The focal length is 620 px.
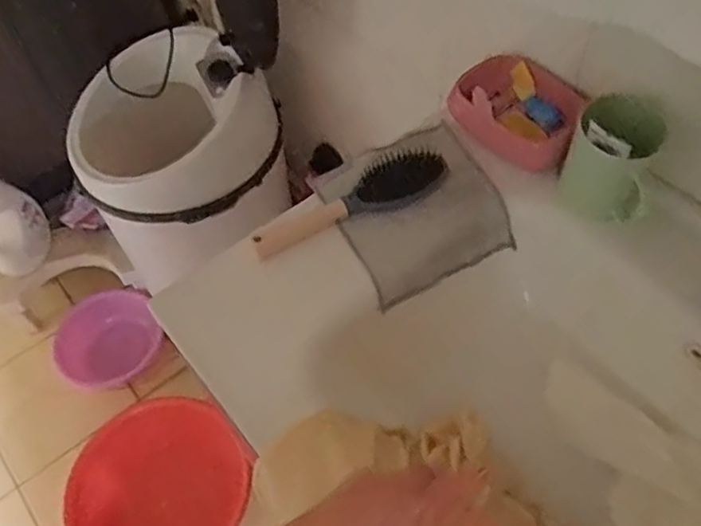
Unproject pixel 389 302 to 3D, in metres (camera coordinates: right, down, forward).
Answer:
(0.041, 0.041, 0.650)

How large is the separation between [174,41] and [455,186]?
0.708m

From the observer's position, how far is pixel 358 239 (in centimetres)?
65.2

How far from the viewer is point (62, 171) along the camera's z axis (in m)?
1.527

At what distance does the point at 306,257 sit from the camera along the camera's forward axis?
64.3 centimetres

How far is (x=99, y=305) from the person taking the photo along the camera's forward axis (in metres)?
1.506

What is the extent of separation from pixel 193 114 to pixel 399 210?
0.694 meters

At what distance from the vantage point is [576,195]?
2.125 ft

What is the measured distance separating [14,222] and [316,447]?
113.3cm

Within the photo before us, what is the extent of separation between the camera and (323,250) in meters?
0.646

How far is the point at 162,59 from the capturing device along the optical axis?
3.802 feet

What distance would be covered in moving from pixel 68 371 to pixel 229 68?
2.724 ft

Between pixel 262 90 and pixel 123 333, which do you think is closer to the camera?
pixel 262 90

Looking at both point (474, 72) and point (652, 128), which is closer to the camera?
point (652, 128)

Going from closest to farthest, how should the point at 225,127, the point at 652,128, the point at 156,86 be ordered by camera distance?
1. the point at 652,128
2. the point at 225,127
3. the point at 156,86

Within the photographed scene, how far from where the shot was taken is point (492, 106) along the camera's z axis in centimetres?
72.2

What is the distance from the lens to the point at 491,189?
68.2 cm

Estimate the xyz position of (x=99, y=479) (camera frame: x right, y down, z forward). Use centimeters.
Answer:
(-52.6, 45.3, 130.7)

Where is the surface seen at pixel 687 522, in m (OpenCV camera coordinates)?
(0.310, 0.239, 0.576)

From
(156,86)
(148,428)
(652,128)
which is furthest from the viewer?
(148,428)

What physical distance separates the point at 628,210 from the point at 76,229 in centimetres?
127.4

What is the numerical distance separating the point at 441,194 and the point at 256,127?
0.557m

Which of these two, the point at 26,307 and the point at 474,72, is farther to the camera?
the point at 26,307
